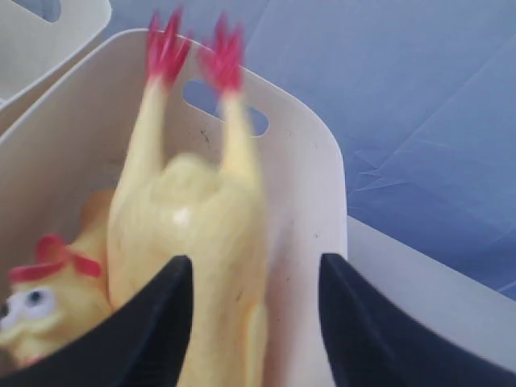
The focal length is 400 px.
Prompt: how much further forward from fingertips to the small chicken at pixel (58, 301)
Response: about 3.1 cm

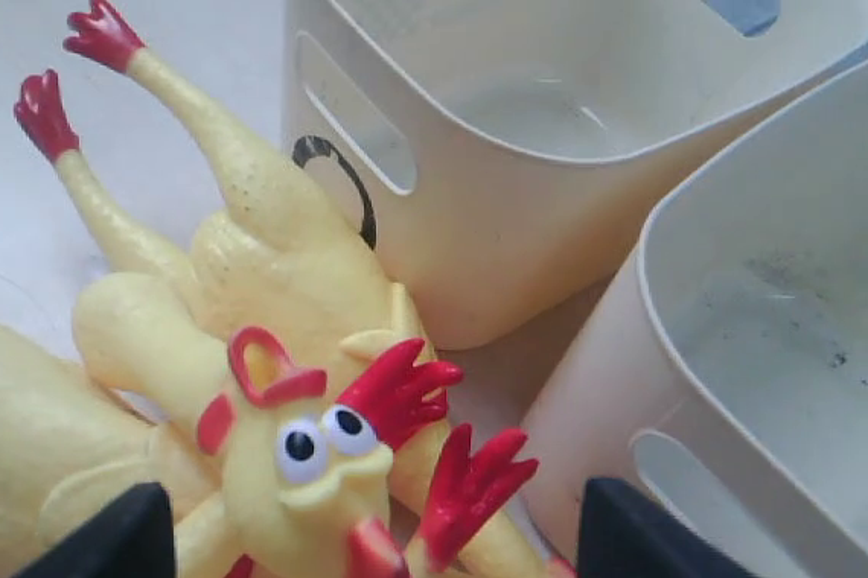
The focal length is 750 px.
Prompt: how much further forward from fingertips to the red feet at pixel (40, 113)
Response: about 22.8 cm

